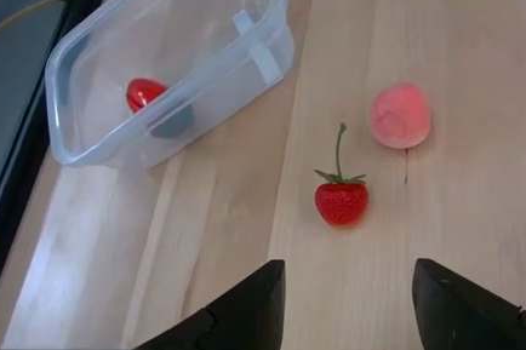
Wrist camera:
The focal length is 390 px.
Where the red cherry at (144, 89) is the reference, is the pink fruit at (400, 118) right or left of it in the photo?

right

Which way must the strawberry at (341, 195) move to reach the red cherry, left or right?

left

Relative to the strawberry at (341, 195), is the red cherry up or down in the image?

up

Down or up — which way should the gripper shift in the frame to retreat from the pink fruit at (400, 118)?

down

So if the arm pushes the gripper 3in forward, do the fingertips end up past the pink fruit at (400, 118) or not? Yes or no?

No

